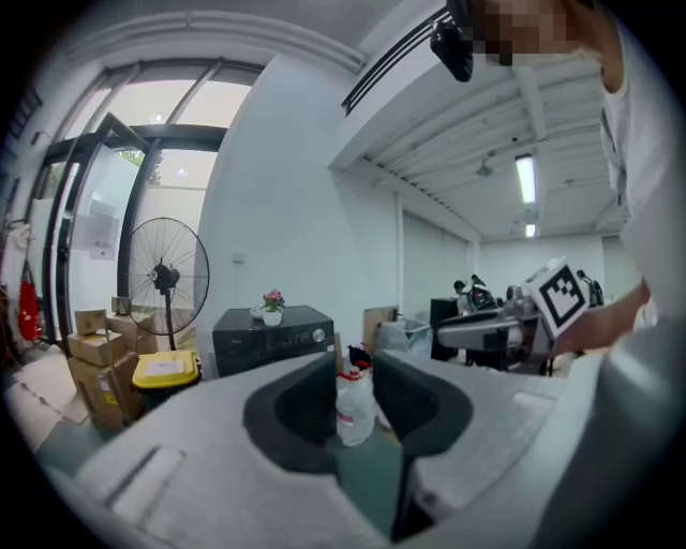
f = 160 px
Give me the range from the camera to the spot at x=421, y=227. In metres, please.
2.82 metres
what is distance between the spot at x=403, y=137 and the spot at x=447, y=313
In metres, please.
2.45 metres
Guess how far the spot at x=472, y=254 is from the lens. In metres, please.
4.33 metres
